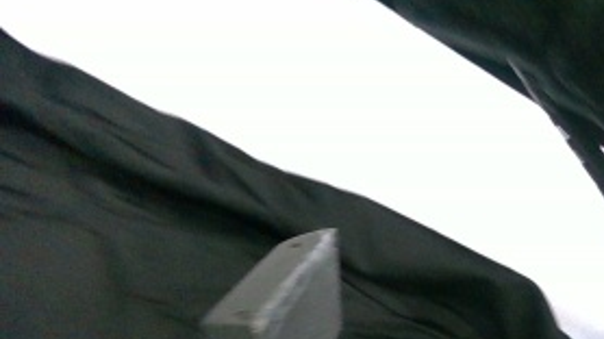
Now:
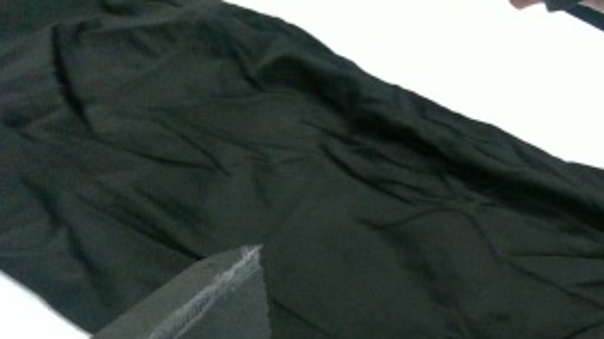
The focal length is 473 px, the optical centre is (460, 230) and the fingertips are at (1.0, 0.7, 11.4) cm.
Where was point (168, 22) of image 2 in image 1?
out of view
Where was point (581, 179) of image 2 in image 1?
[280, 196]
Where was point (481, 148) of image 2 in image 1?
[138, 146]
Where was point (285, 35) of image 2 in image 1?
out of view
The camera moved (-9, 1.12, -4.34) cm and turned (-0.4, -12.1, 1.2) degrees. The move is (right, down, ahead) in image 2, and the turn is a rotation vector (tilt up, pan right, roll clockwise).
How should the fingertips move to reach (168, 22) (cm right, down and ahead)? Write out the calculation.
Same point in image 1: out of view, so can't triangulate
Estimated depth ≈ 23.4 cm
Right of the camera ≈ -14.6 cm
Down from the camera ≈ -10.4 cm
Offset = (right, down, depth) - fingertips = (-14.6, -10.4, 23.4) - (1.0, 0.7, 11.4) = (-15.6, -11.1, 12.0) cm
Would closing now pinch that exact spot? no
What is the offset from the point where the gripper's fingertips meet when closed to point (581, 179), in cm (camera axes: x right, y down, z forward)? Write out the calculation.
Same point in image 1: (280, 196)
Lens distortion: small
Corrected for the turn = (280, 196) rotated by (0.4, 12.1, -1.2) degrees = (387, 197)
Parallax in x = 387 - 581 = -194 px
Pixels from centre = 387 - 460 = -73 px
Depth = (focal length × move right - pixels from centre × move ahead) / parallax = (473 × (-9) - (-73) × (-4.34)) / (-194) = (-4257 - 316.82) / (-194) = -4573.82 / (-194) = 23.6 cm
Right of the camera = (x - centre x) × depth / focal length = (581 - 460) × 23.6 / 473 = 6.0 cm
Down from the camera = (y - centre y) × depth / focal length = (179 - 230) × 23.6 / 473 = -2.5 cm
Offset = (right, down, depth) - fingertips = (6.0, -2.5, 23.6) - (1.0, 0.7, 11.4) = (5.0, -3.2, 12.2) cm
Would closing now pinch that exact spot? no
